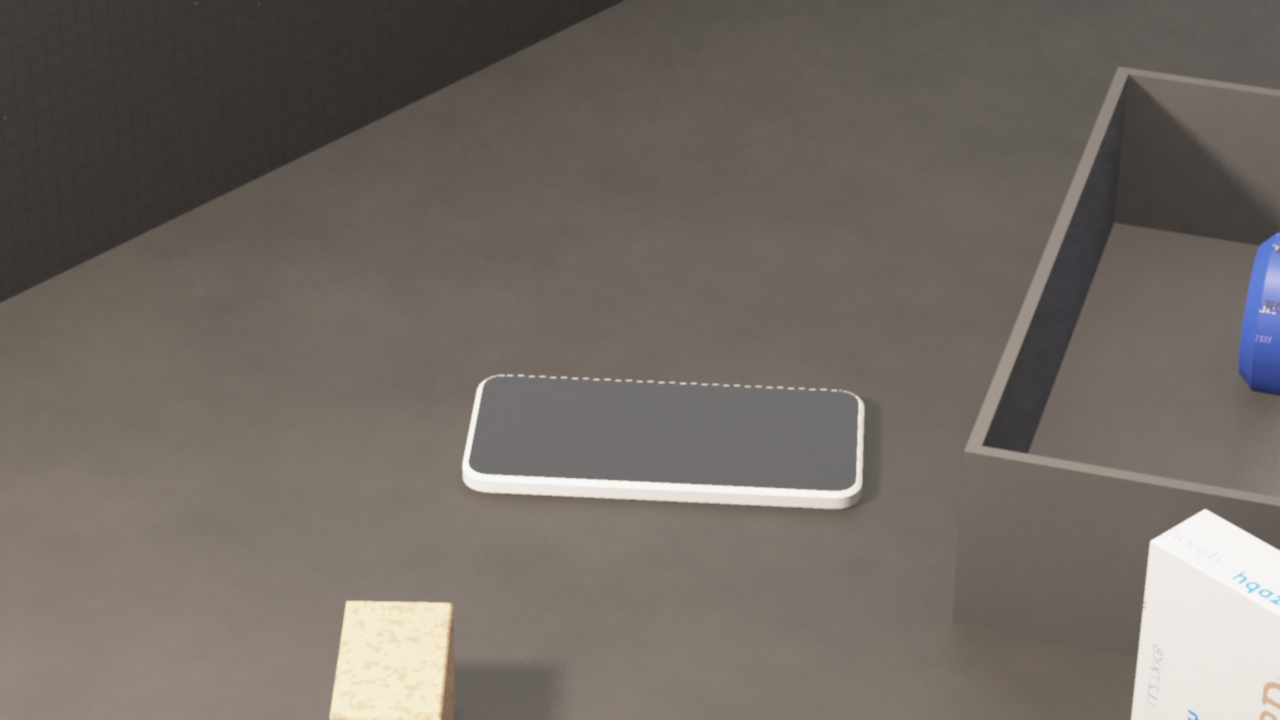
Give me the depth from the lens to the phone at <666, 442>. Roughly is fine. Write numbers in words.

One hundred thirty-eight centimetres

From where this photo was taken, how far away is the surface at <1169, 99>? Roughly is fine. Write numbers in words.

One hundred fifty centimetres

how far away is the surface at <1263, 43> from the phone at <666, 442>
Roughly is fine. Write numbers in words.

Forty-five centimetres

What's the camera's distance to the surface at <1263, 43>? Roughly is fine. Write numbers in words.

One hundred sixty-eight centimetres

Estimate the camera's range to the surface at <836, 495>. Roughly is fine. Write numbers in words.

One hundred thirty-six centimetres

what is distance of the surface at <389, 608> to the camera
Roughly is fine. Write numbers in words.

One hundred twenty-three centimetres

